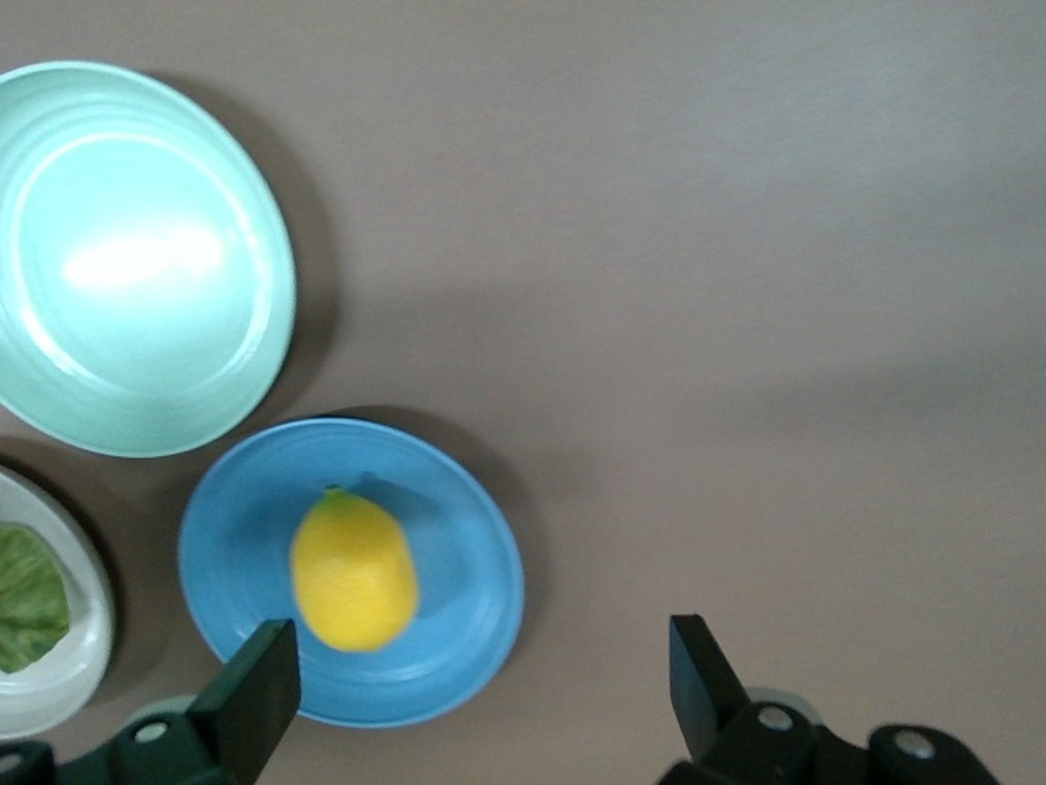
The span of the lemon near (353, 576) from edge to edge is 6.0 centimeters.
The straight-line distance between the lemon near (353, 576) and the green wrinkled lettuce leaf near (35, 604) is 20.7 centimeters.
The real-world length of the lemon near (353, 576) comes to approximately 9.0 centimeters.
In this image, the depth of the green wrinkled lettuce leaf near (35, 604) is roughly 36.7 centimeters.
